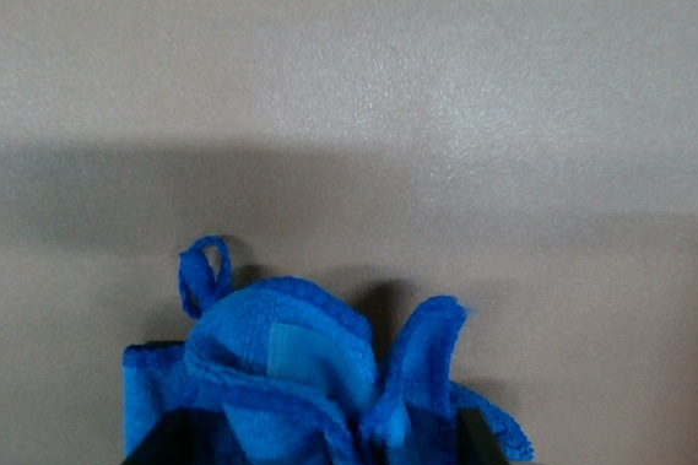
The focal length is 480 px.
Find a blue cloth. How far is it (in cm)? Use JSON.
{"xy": [323, 442], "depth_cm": 12.0}
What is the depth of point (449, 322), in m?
0.133
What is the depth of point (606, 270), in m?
0.147
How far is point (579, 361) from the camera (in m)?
0.153
